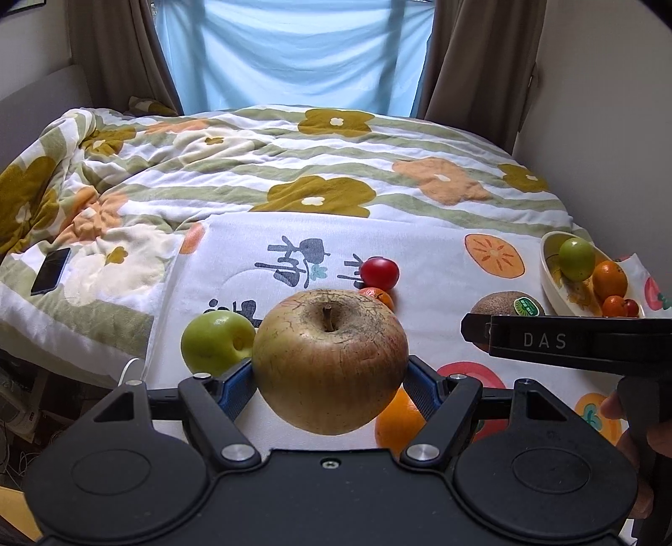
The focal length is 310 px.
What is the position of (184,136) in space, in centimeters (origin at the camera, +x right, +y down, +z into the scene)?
(-47.0, -50.2, 83.9)

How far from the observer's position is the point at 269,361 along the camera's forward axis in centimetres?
11.7

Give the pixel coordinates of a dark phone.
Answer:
[51,271]

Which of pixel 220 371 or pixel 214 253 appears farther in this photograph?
pixel 214 253

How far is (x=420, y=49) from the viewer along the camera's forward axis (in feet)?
3.654

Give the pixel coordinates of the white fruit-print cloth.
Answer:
(440, 260)

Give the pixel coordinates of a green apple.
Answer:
(216, 344)

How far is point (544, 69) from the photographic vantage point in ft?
2.852

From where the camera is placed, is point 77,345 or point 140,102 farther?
point 140,102

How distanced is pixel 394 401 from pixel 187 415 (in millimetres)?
125

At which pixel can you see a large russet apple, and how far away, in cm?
(330, 352), 11.2 cm

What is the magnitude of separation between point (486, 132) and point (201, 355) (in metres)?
1.603

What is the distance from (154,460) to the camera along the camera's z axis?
0.172ft

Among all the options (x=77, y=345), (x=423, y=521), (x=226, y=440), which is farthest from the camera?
(x=77, y=345)

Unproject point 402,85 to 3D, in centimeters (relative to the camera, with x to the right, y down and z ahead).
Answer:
(35.7, -101.2, 126.5)

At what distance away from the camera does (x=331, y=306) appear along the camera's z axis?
0.131m

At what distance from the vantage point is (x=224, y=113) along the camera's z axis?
1014 millimetres

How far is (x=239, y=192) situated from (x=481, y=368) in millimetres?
659

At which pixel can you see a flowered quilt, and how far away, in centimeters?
[294,159], 83.3 centimeters

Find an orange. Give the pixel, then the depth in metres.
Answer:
(396, 424), 0.162 metres

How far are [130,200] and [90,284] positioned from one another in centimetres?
31.0

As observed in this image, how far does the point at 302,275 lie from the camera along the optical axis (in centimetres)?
28.7

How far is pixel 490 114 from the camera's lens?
3.902 feet
